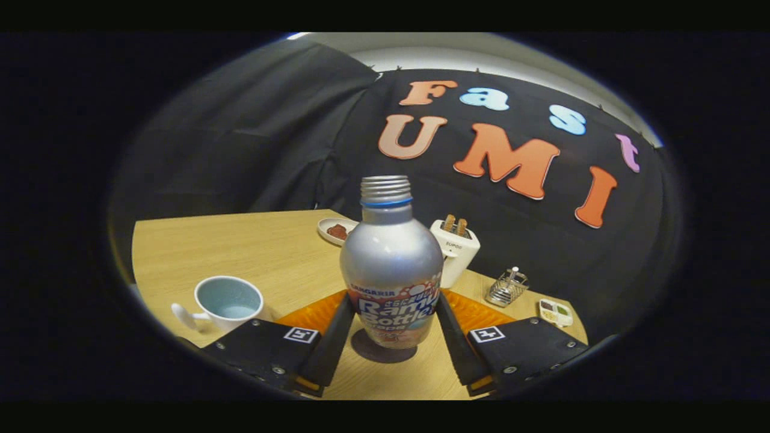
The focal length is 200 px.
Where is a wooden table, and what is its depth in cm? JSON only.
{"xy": [252, 252], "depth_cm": 33.5}
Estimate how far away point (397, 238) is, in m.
0.102
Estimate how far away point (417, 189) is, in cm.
73.4
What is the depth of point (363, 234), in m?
0.106
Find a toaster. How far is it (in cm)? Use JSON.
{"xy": [455, 249], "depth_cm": 42.9}
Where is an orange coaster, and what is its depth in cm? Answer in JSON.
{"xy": [476, 313], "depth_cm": 10.2}
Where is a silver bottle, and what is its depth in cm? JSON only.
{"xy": [391, 277], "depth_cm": 9.7}
